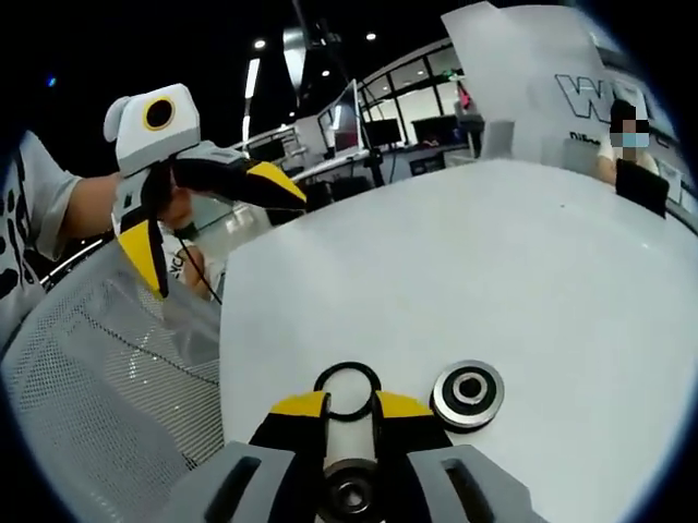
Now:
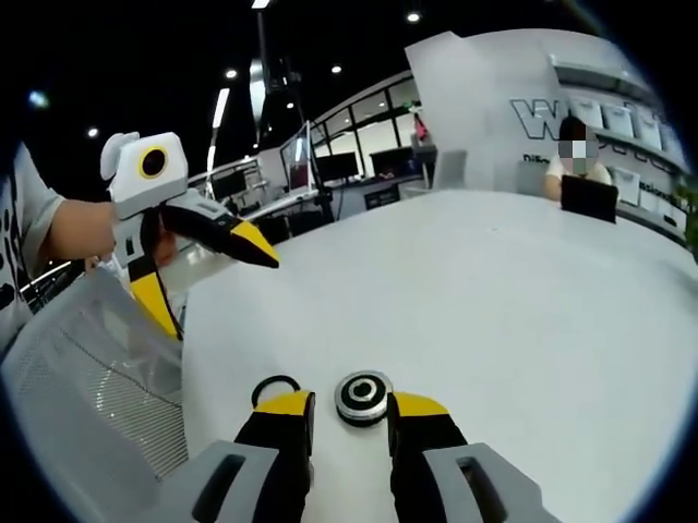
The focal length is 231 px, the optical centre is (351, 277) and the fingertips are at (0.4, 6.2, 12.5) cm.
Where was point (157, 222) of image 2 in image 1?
[168, 179]
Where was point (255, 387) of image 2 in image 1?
[321, 372]
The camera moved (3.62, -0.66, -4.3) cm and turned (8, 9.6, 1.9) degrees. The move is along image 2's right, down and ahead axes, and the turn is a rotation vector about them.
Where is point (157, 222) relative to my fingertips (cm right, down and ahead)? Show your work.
Match in image 1: (168, 179)
Lens distortion: too large to triangulate
Depth ≈ 16.1 cm
Right of the camera ≈ -18.8 cm
Down from the camera ≈ -5.3 cm
Offset = (right, down, depth) − fingertips = (-18.8, -5.3, 16.1) − (0.4, 6.2, 12.5) = (-19.2, -11.5, 3.6) cm
Is that point where the fingertips would close? no
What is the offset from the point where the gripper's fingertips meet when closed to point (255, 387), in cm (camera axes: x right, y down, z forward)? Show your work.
Match in image 1: (321, 372)
Lens distortion: too large to triangulate
Depth ≈ 18.4 cm
Right of the camera ≈ -8.9 cm
Down from the camera ≈ 10.2 cm
Offset = (right, down, depth) − fingertips = (-8.9, 10.2, 18.4) − (0.4, 6.2, 12.5) = (-9.3, 4.0, 5.9) cm
Is that point where the fingertips would close? no
